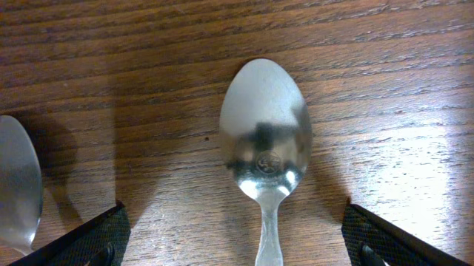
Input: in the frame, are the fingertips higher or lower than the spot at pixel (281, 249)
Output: higher
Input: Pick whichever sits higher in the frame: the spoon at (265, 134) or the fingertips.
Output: the spoon at (265, 134)
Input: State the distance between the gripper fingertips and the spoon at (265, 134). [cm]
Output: 4.1
